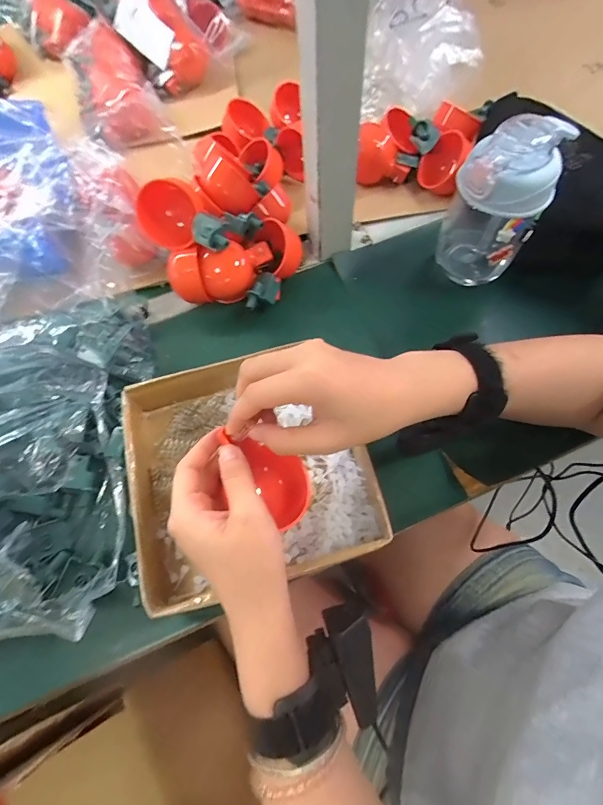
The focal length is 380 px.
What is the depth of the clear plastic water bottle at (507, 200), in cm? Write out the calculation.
Opposite edges: (550, 115), (449, 279)
Real span ≈ 19.0 cm
Span in the image = √((550 - 449)² + (279 - 115)²) = 193 px
Distance from the camera = focal length · real span / span in the image = 380 · 19.0 / 193 = 37.4 cm
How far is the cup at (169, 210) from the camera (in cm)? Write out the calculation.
Opposite edges: (170, 178), (170, 252)
Real span ≈ 7.4 cm
Span in the image = 252 - 178 = 74 px
Distance from the camera = focal length · real span / span in the image = 380 · 7.4 / 74 = 38.0 cm
